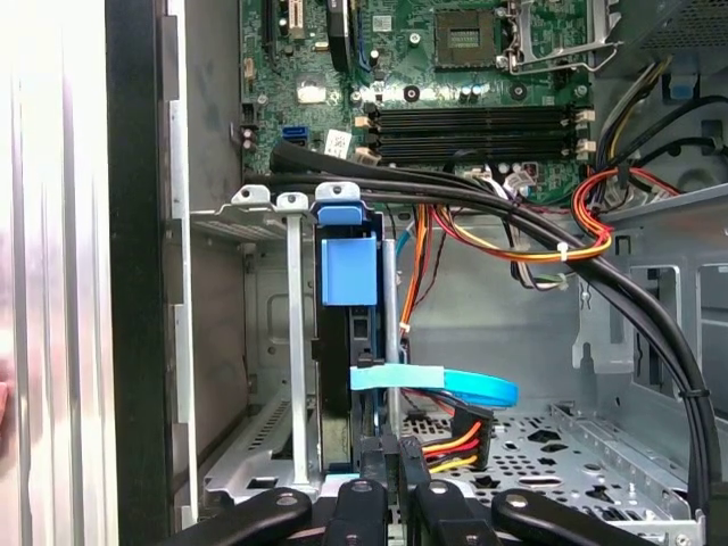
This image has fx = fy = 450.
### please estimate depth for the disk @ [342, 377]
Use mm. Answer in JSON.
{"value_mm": 180}

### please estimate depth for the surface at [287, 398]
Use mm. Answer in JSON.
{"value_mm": 316}

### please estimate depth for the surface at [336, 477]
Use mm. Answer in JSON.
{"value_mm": 176}

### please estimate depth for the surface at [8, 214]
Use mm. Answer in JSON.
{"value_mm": 339}

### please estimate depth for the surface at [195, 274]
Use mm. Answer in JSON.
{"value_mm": 231}

